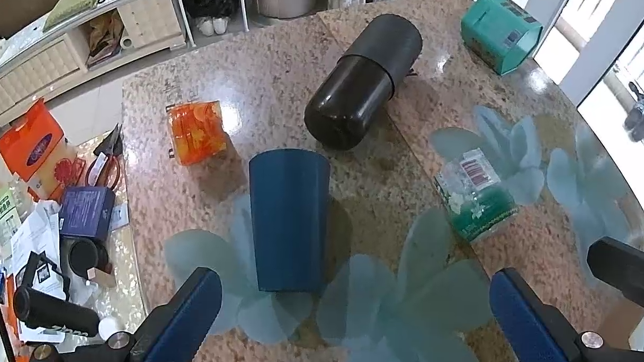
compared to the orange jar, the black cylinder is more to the right in this shot.
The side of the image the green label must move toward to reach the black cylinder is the left.
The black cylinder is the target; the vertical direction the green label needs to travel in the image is up.
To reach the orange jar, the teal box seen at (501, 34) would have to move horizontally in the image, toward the left.
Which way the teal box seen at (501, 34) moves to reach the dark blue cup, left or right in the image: left.
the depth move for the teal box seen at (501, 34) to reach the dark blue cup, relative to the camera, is closer
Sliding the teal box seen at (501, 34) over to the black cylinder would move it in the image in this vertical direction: down.
